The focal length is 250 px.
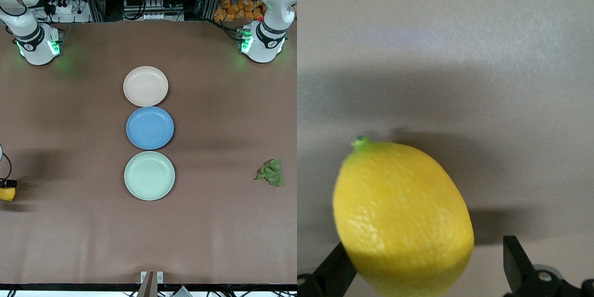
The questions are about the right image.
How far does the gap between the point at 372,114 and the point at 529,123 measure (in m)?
0.089

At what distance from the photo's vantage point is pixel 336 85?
137mm

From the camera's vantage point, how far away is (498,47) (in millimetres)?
130

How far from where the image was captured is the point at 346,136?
0.476ft

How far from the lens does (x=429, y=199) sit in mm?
110

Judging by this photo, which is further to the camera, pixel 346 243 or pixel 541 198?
pixel 541 198

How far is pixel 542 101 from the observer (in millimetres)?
136

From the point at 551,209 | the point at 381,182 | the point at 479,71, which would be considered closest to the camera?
the point at 381,182

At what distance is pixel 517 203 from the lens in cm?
15.3

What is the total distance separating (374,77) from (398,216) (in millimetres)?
76

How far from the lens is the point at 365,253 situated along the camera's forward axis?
0.109 m

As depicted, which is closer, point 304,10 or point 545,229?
point 304,10

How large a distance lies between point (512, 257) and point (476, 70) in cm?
10.0

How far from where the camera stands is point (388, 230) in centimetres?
10.6

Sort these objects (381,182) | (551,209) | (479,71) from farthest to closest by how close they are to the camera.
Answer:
(551,209), (479,71), (381,182)

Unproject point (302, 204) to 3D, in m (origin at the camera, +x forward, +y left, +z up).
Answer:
(0.158, 0.091, -0.036)

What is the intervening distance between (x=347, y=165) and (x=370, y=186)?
0.019 m

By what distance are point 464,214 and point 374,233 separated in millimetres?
43

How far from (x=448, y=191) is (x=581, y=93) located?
90 millimetres

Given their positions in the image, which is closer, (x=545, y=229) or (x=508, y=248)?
(x=508, y=248)

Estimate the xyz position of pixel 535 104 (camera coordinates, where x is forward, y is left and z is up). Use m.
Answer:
(0.137, -0.050, 0.025)

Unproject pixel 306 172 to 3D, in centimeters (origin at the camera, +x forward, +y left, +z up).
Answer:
(15.2, 8.5, -1.5)

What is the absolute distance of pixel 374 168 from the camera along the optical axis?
0.114 m
